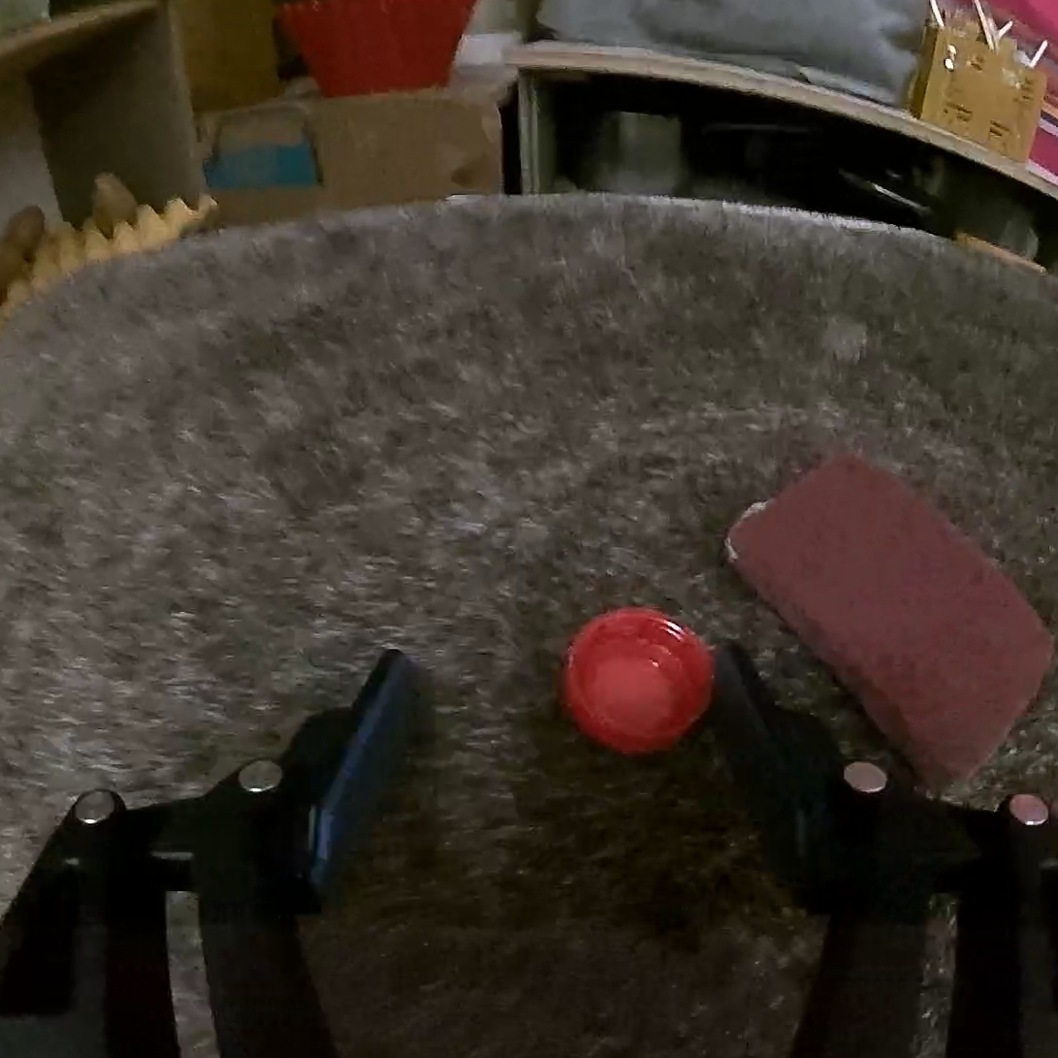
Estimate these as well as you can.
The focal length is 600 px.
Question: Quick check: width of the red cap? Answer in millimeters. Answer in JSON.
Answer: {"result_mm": 30}

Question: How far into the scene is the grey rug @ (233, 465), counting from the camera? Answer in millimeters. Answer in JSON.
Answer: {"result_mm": 161}

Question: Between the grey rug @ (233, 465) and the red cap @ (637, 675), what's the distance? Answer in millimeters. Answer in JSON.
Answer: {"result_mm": 130}

